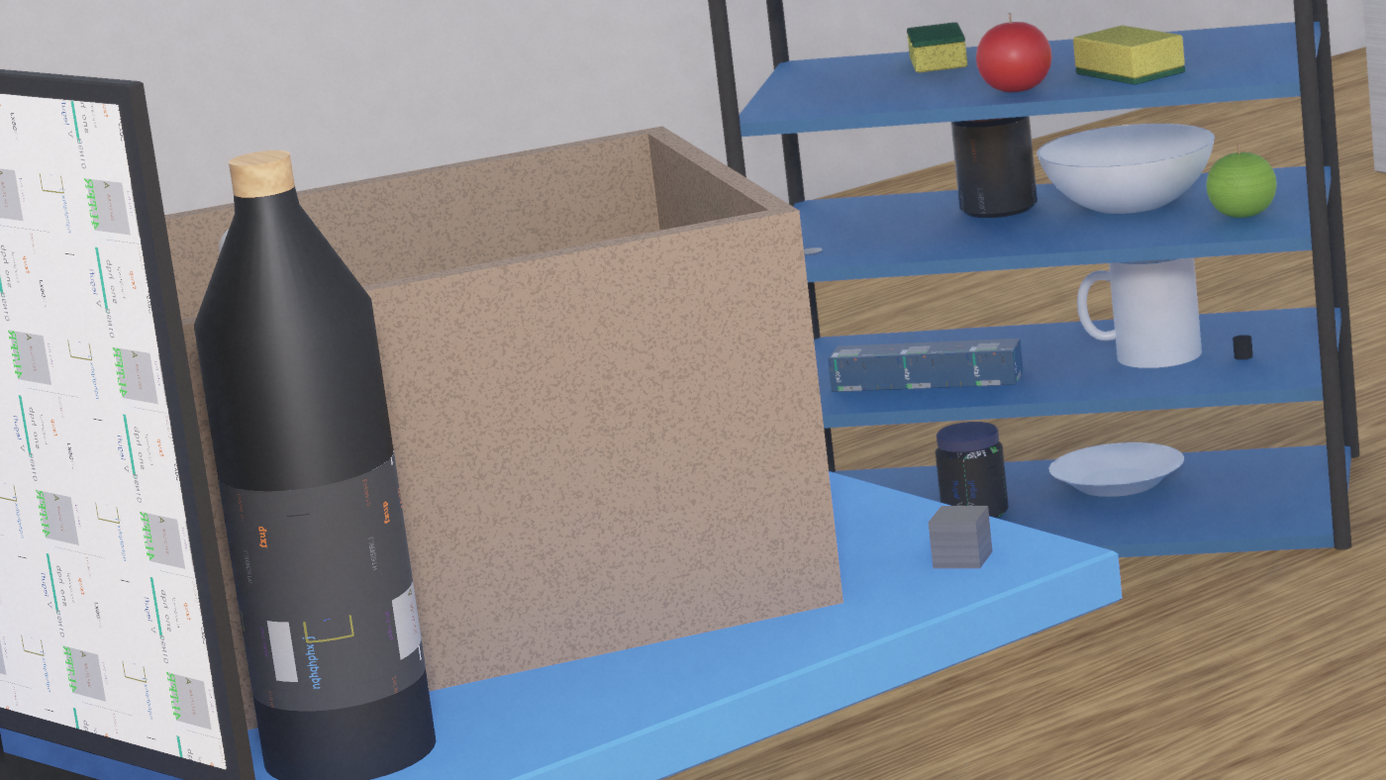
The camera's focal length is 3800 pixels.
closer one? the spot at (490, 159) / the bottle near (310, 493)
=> The spot at (490, 159) and the bottle near (310, 493) differ in depth, and the closer of them is the bottle near (310, 493).
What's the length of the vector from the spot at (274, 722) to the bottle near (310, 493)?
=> The distance separating the spot at (274, 722) and the bottle near (310, 493) is roughly 13 centimeters.
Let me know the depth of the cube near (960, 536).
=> The cube near (960, 536) is at a depth of 208 centimeters.
